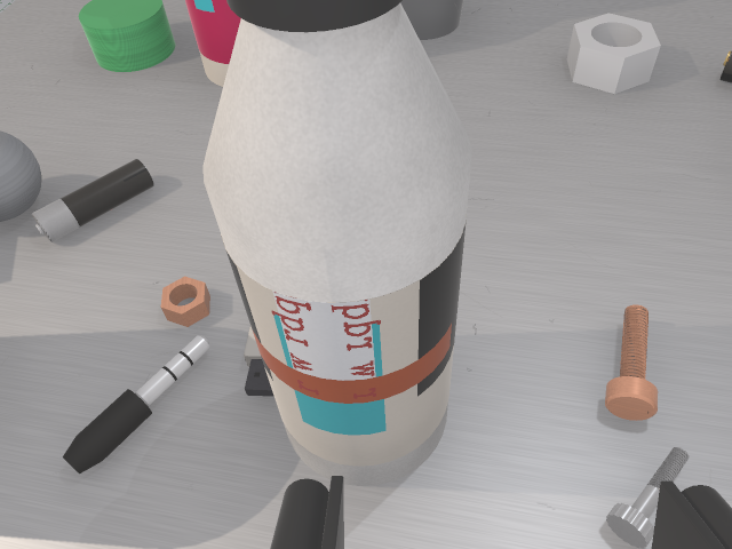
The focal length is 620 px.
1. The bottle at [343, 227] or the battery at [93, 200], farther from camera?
battery
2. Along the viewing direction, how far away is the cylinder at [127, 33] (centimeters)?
33.8
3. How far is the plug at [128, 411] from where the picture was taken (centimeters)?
19.9
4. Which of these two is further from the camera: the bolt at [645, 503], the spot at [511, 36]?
spot at [511, 36]
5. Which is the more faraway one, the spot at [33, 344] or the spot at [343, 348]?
spot at [33, 344]
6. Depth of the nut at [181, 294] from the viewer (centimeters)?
23.9
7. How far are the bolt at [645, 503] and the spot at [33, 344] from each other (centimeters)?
21.4
